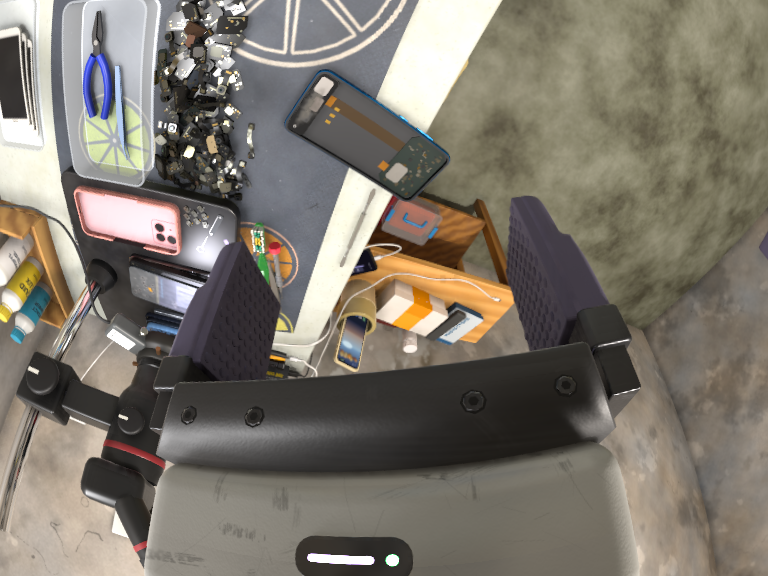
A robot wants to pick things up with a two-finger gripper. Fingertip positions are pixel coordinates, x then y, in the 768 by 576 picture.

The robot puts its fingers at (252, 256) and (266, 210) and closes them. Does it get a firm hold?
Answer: Yes

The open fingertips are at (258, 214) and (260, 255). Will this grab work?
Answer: Yes

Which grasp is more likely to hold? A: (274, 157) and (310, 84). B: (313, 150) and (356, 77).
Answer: B

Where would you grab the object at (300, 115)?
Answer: [[319, 153], [364, 82]]

